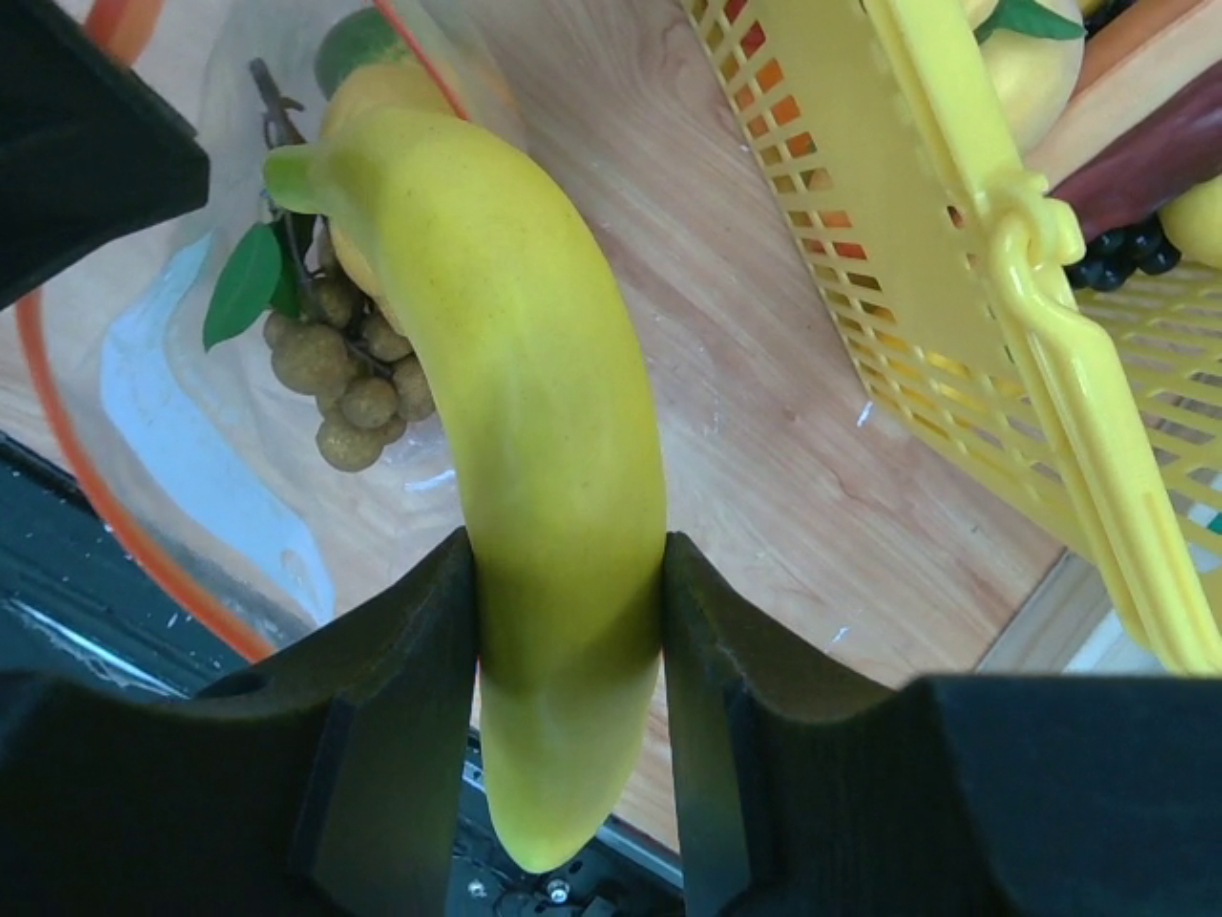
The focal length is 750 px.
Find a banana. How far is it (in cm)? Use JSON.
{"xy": [489, 266], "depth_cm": 11.2}
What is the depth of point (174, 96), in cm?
35.1
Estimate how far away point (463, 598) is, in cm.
11.6
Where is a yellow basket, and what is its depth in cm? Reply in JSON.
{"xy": [1083, 415], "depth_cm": 18.0}
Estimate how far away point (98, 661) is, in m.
0.407
